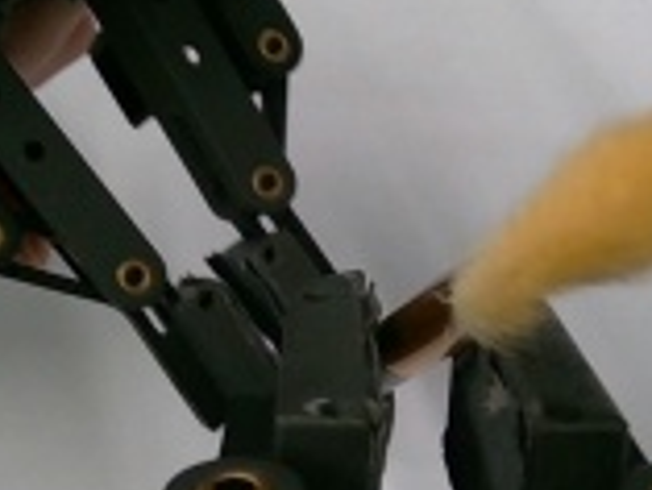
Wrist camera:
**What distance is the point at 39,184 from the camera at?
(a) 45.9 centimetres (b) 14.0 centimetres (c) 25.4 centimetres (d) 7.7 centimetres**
b

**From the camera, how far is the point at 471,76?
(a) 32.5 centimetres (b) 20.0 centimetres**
a

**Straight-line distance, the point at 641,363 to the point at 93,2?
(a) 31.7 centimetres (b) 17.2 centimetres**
b

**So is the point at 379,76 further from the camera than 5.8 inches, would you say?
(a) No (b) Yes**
b

